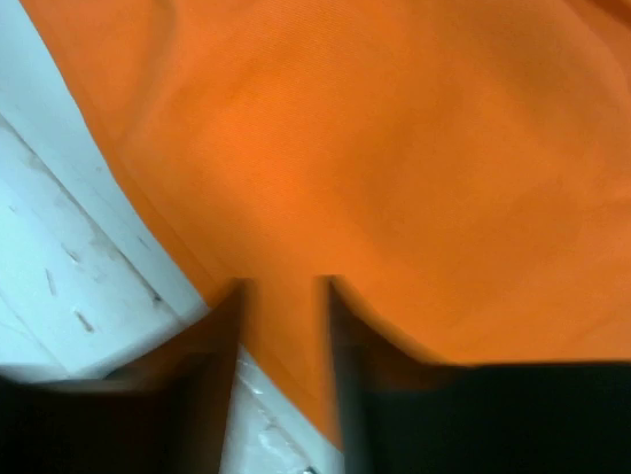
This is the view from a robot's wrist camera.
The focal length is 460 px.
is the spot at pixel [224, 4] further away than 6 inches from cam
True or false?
True.
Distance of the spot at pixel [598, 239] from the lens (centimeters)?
23.1 centimeters.
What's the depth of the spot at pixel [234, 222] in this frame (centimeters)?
27.2 centimeters.
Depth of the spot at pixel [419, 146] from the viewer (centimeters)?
24.3 centimeters.
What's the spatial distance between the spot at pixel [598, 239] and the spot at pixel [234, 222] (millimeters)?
196 millimeters.
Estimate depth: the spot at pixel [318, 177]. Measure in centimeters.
25.8 centimeters.
